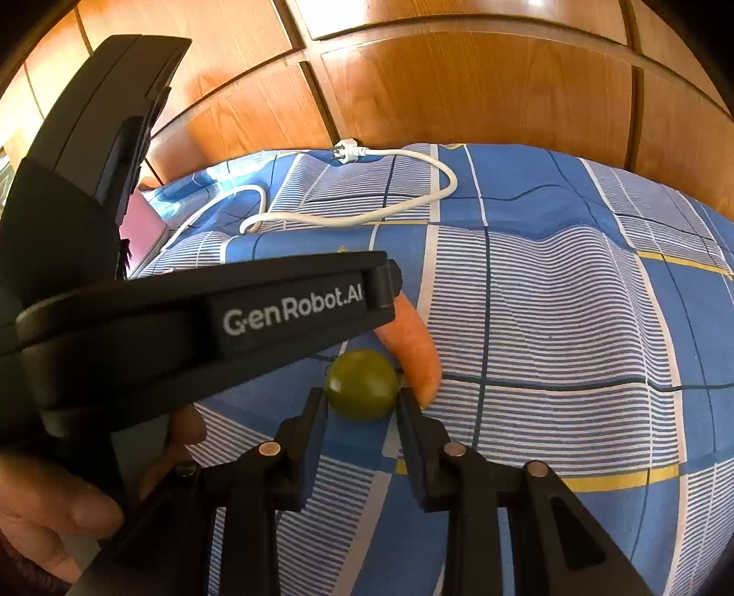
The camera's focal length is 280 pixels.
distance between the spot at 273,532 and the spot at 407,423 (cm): 5.9
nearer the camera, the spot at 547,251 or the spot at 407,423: spot at 407,423
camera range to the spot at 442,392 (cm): 12.8
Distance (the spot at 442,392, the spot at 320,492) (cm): 7.5
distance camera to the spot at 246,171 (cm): 34.4
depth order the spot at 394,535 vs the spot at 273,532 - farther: spot at 394,535
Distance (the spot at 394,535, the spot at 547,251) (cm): 18.4
